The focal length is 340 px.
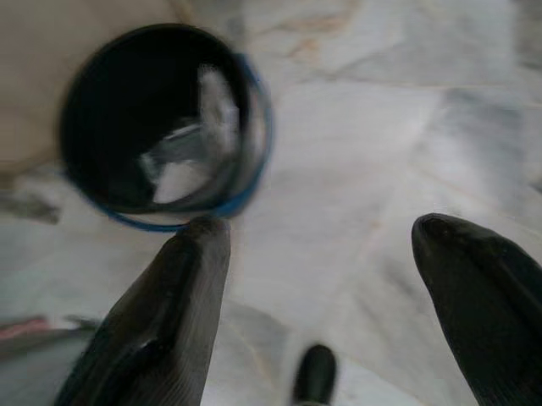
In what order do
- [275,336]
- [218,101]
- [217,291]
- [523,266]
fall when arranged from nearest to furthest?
[523,266]
[217,291]
[218,101]
[275,336]

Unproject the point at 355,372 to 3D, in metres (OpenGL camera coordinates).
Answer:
(0.157, -0.320, -0.629)

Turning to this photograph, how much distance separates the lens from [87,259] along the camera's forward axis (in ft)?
2.65

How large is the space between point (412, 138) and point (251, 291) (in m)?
0.45

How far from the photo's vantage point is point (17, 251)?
2.751 ft

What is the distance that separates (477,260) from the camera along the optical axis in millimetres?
70

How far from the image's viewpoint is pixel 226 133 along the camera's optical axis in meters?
0.44

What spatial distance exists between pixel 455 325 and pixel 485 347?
0.01m

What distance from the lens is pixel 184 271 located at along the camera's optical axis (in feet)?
0.22

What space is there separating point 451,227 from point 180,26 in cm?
51.1

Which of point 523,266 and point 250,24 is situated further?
point 250,24

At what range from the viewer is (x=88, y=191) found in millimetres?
476

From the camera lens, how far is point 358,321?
64.5 centimetres

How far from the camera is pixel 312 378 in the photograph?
59.7 cm

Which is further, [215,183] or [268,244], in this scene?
[268,244]

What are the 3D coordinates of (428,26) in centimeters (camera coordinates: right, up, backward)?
(37.5, 40.4, -81.5)

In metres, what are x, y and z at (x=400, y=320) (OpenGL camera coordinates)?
(0.242, -0.229, -0.638)

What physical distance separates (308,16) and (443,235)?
2.855 ft

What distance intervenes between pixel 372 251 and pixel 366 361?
201mm

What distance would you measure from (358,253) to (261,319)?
226mm

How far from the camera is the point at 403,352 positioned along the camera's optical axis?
62.8 cm

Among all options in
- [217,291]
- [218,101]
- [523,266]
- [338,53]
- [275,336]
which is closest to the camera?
[523,266]

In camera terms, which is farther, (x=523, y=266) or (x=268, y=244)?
(x=268, y=244)
